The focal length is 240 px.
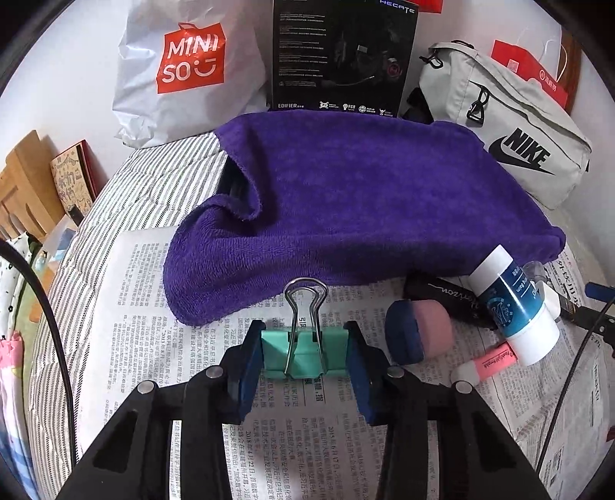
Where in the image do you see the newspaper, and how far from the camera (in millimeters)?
[146,308], 127 millimeters

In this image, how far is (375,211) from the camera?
179 millimetres

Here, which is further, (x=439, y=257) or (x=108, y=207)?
(x=108, y=207)

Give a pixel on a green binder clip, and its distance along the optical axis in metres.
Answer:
(304, 352), 0.105 metres

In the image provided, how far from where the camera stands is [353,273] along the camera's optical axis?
0.439 feet

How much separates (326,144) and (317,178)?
7.3 cm

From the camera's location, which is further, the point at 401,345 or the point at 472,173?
the point at 472,173

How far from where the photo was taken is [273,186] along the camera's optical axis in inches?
7.61

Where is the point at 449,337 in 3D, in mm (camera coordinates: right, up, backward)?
(81, -39, -109)

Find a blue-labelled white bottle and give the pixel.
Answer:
(515, 308)

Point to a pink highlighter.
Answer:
(488, 364)

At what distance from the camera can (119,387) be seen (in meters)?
0.095

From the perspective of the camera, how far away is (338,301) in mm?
139

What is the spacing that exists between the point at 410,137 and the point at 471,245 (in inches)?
8.12

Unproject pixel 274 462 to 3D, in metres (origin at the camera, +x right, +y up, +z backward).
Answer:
(-0.014, -0.093, -0.084)

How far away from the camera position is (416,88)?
332mm

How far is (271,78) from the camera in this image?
0.274 metres

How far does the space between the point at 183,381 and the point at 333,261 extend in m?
0.105

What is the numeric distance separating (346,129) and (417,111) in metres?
0.228

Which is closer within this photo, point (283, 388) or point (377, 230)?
point (283, 388)

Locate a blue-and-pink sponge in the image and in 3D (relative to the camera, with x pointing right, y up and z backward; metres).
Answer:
[419,337], at (0.059, -0.036, -0.108)

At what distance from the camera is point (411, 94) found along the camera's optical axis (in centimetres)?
35.0

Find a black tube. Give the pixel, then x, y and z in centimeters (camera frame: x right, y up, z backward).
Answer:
(442, 294), at (8.8, -1.7, -13.1)
